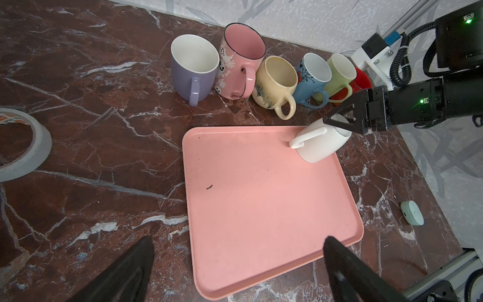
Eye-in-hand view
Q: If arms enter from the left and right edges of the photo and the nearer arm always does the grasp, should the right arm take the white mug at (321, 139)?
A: yes
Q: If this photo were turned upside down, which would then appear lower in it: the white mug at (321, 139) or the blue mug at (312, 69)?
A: the blue mug
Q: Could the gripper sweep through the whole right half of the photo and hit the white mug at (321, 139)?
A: yes
